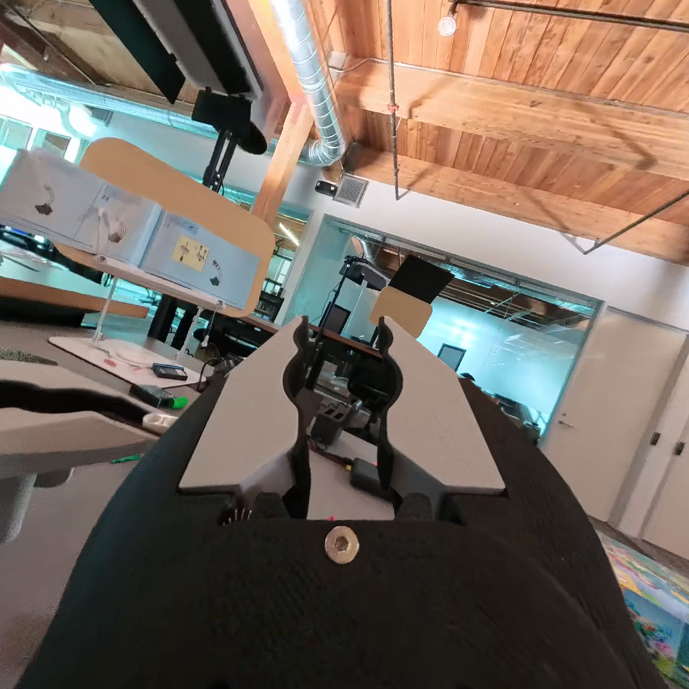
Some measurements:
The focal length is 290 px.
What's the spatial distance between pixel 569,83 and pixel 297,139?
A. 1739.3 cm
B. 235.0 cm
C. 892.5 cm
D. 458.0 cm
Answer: B. 235.0 cm
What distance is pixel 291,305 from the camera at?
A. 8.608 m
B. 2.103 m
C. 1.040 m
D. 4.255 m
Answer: D. 4.255 m
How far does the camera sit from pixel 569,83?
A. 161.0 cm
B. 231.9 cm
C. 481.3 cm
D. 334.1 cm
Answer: B. 231.9 cm
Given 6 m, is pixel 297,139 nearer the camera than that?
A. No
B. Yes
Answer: B. Yes
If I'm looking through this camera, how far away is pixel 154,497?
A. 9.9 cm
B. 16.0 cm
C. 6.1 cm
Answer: C. 6.1 cm
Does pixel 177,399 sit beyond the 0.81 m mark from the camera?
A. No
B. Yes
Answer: A. No
